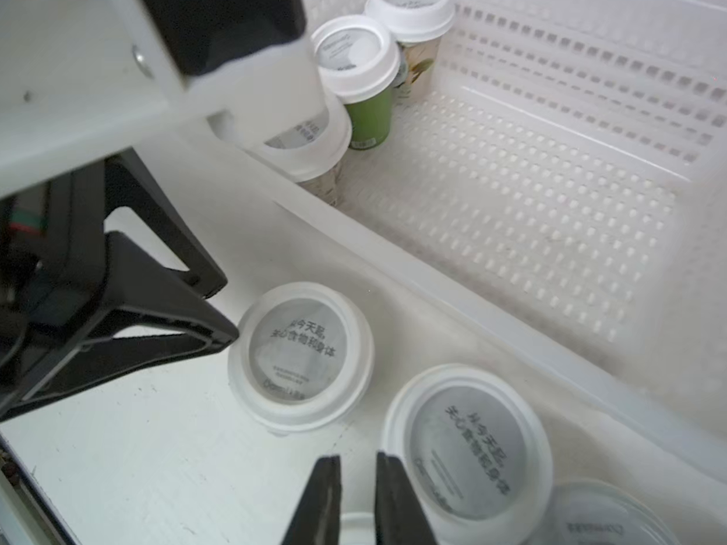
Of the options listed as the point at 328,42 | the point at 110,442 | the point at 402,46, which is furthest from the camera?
the point at 402,46

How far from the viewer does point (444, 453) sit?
17.7 centimetres

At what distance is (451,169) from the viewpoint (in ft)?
1.086

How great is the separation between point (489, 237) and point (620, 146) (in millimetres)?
137

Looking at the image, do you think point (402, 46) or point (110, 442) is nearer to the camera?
point (110, 442)

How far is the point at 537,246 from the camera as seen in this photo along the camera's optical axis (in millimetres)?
295

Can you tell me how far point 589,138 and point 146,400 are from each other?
1.291 feet

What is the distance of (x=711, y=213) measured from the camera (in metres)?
0.274

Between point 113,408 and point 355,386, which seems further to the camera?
point 113,408

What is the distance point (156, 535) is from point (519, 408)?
0.216 metres

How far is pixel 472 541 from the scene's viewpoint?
161 mm

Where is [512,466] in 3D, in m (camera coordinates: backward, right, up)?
(-0.174, 0.064, -0.077)

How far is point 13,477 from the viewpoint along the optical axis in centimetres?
25.4

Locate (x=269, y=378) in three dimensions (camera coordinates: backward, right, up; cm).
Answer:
(-19.4, -4.7, -4.8)

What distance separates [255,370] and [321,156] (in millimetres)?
130

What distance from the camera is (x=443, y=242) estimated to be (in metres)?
0.301

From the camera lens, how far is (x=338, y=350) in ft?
0.644

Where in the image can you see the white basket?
[484,326]
